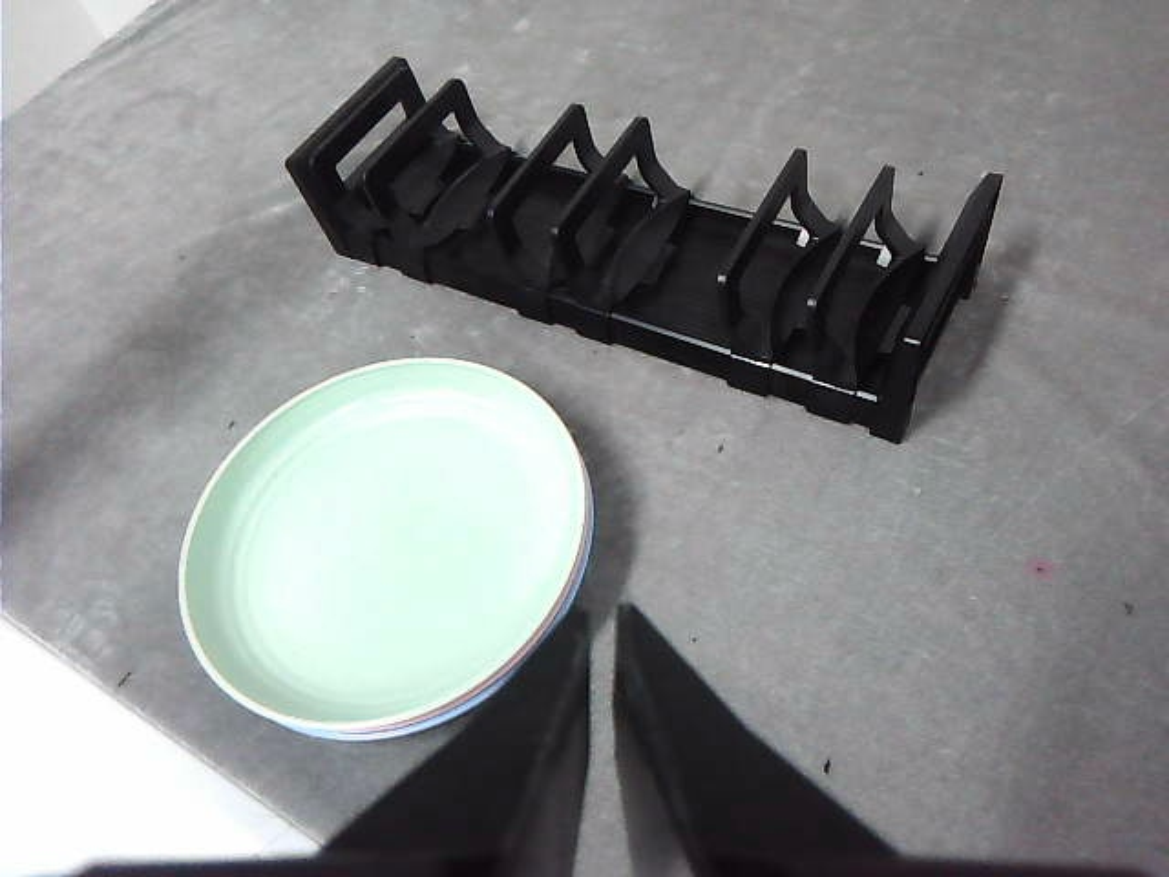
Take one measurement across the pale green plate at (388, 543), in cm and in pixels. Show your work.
Real size ≈ 19.7 cm
Edges: (234, 698), (536, 395)
Apparent size = sqrt((536 - 234)^2 + (698 - 395)^2) = 428 px
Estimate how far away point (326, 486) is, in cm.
44.9
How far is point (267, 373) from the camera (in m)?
0.530
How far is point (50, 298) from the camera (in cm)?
61.2
